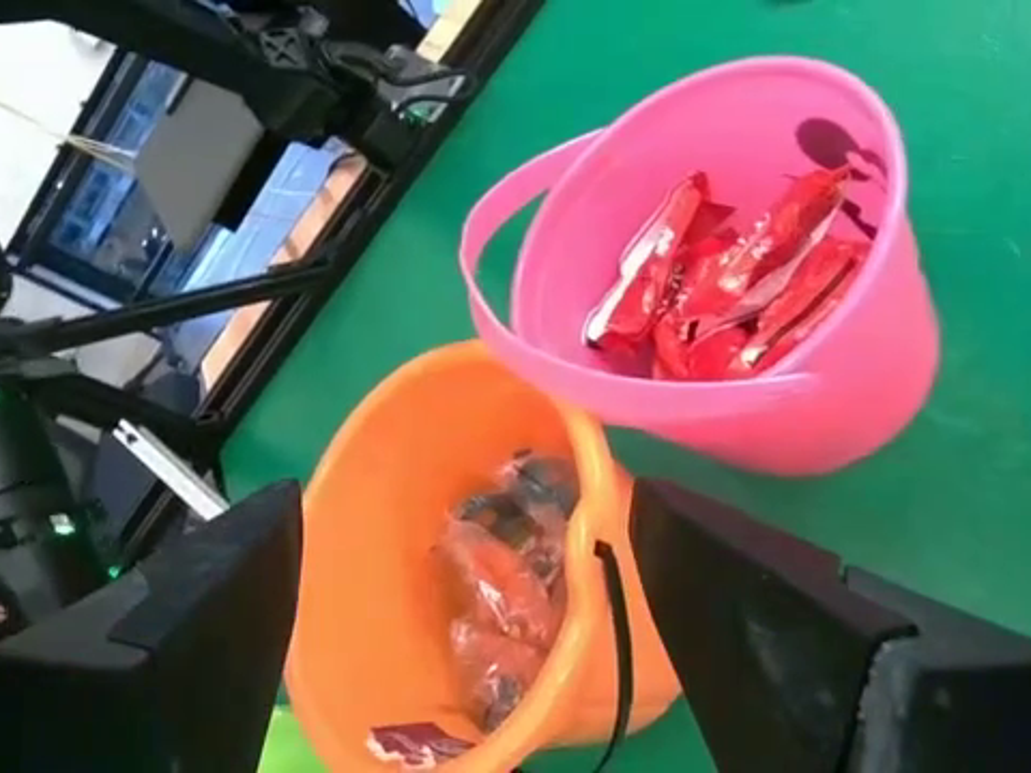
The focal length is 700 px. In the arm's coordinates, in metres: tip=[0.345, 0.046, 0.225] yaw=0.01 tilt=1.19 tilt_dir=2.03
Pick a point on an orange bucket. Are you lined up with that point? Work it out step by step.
Orange bucket: at (361, 494)
Where the gripper would land if it went straight down: (947, 711)
Error right in the picture ~ -0.161 m
Error up in the picture ~ 0.098 m
Picture right, in the arm's axes = (cos(yaw), sin(yaw)) = (cos(0.01), sin(0.01)) = (1.000, 0.010)
Picture up, in the arm's axes = (-sin(yaw), cos(yaw)) = (-0.010, 1.000)
Move = error right * picture right + error up * picture up = -0.161 * (1.000, 0.010) + 0.098 * (-0.010, 1.000) = (-0.162, 0.096) m
Target = tip + move = (0.345, 0.046) + (-0.162, 0.096) = (0.183, 0.142) m
Distance to move = sqrt((-0.162)**2 + 0.096**2) = 0.188 m
Lined up (within 0.02 m)? 0.188 >= 0.02, so no
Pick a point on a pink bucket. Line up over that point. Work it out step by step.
Pink bucket: at (830, 409)
Where the gripper would land if it went straight down: (947, 711)
Error right in the picture ~ 0.019 m (as if seen from straight overhead; perspective puts the point's pixel left of the landing spot)
Error up in the picture ~ 0.080 m
Picture right, in the arm's axes = (cos(yaw), sin(yaw)) = (cos(0.01), sin(0.01)) = (1.000, 0.010)
Picture up, in the arm's axes = (-sin(yaw), cos(yaw)) = (-0.010, 1.000)
Move = error right * picture right + error up * picture up = 0.019 * (1.000, 0.010) + 0.080 * (-0.010, 1.000) = (0.018, 0.080) m
Target = tip + move = (0.345, 0.046) + (0.018, 0.080) = (0.363, 0.126) m
Distance to move = sqrt(0.018**2 + 0.080**2) = 0.082 m
Lined up to begin with (within 0.02 m)? 0.082 >= 0.02, so no
